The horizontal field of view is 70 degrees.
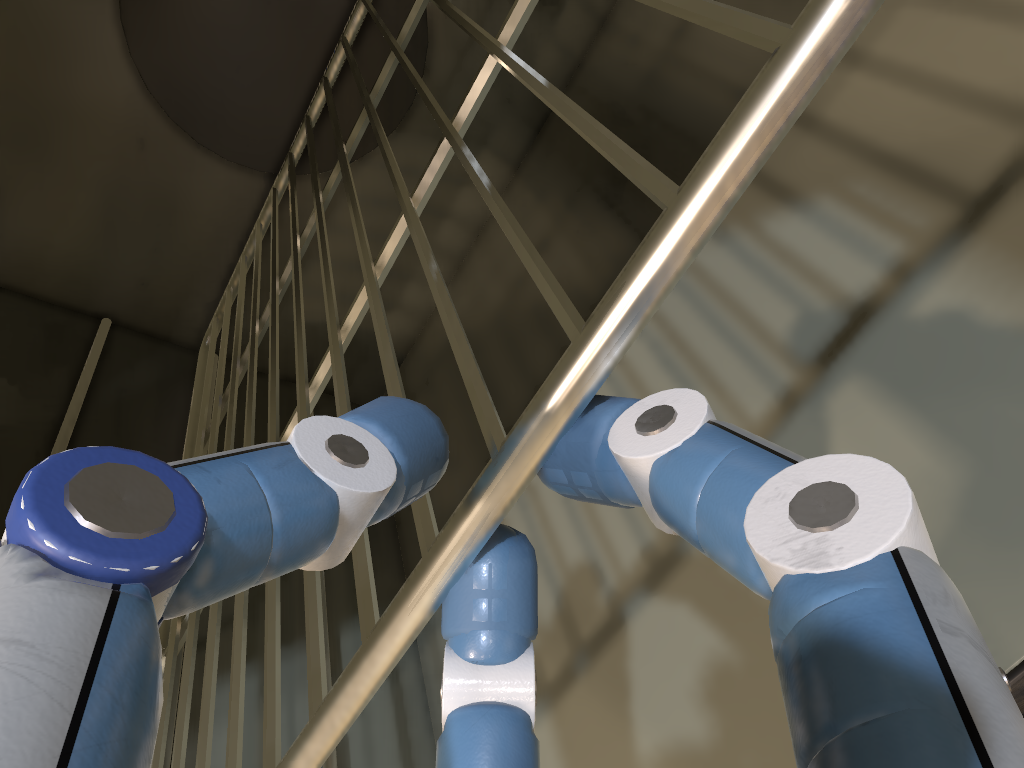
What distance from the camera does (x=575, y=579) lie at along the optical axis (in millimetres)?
320

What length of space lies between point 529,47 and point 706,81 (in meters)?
0.154

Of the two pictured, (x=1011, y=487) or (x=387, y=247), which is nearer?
(x=1011, y=487)

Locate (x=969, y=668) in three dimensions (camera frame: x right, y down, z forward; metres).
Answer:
(0.037, 0.023, 0.060)

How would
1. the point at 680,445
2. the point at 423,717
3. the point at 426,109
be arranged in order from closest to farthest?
1. the point at 680,445
2. the point at 423,717
3. the point at 426,109

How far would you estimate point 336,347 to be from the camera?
230 mm

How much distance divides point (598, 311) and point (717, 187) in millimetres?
24

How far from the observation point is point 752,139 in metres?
0.099

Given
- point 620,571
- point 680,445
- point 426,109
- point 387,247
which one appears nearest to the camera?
point 680,445

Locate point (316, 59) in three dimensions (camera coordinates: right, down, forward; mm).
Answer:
(-116, -193, 438)

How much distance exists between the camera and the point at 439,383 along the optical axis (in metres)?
0.505

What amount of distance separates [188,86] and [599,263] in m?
0.262

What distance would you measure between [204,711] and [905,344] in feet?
0.786

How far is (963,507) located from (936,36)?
0.538 ft

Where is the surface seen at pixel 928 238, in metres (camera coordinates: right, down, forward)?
(0.130, -0.045, 0.230)

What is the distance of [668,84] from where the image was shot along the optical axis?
1.262 feet

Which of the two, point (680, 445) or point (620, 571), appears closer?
point (680, 445)

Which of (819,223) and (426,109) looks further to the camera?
(426,109)

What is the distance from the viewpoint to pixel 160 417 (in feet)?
1.482

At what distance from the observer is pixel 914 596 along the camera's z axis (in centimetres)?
6.7

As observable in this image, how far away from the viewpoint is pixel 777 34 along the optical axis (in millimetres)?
98

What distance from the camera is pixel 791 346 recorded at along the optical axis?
0.262 meters

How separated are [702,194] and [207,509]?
75mm
